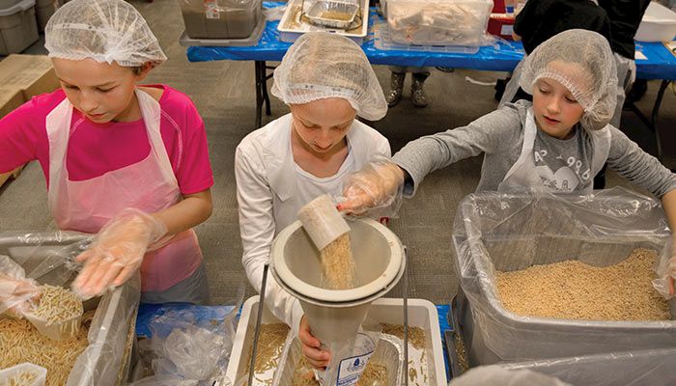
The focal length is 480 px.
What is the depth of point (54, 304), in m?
1.001
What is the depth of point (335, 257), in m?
0.873
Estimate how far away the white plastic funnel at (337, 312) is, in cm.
84.4
